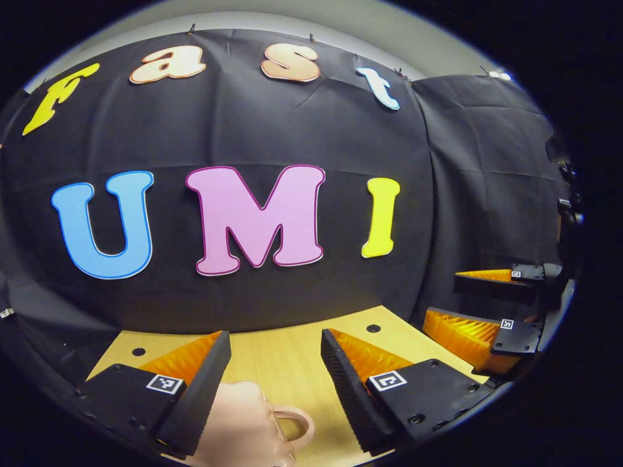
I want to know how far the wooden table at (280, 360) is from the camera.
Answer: 51.3 cm.
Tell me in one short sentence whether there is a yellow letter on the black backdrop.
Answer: Yes, there is a yellow letter on the black backdrop.
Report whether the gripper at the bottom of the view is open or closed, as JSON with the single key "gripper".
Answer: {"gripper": "open"}
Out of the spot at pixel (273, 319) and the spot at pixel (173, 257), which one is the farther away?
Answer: The spot at pixel (273, 319).
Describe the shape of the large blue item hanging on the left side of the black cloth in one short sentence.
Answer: It is shaped like a capital letter U.
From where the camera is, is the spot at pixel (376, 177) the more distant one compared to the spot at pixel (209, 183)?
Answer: Yep.
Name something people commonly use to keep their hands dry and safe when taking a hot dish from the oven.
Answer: Oven mitts
